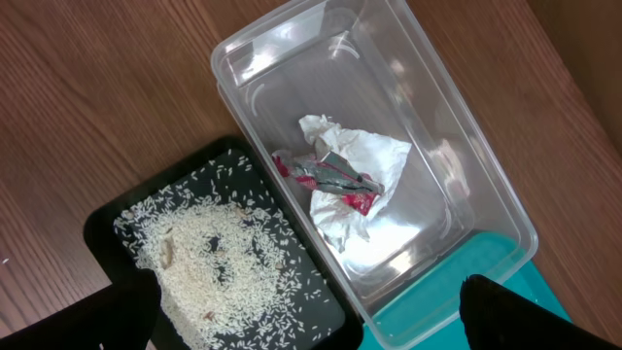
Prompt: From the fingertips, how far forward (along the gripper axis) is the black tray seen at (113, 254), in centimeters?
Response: ~19.5 centimeters.

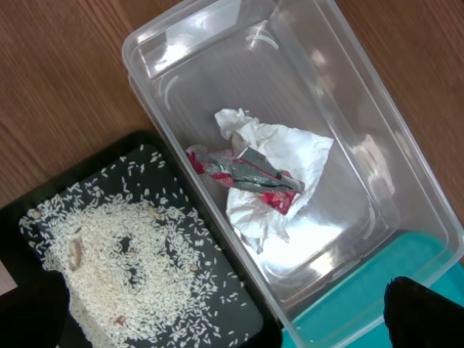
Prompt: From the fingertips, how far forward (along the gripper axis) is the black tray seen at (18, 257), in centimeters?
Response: ~19.4 centimeters.

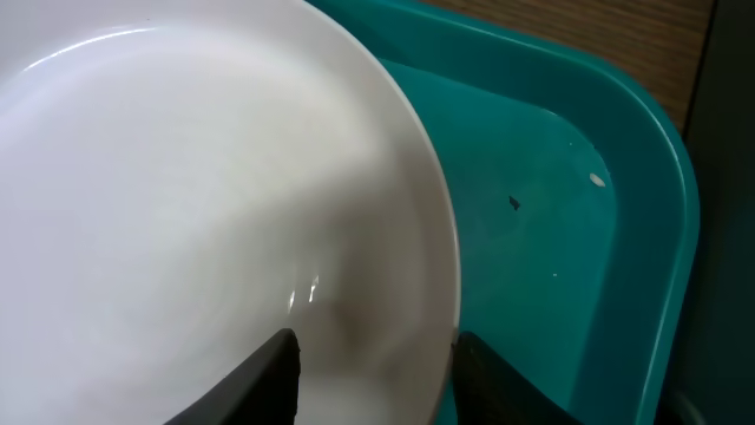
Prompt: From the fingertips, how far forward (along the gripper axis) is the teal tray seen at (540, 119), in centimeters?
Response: ~5.9 centimeters.

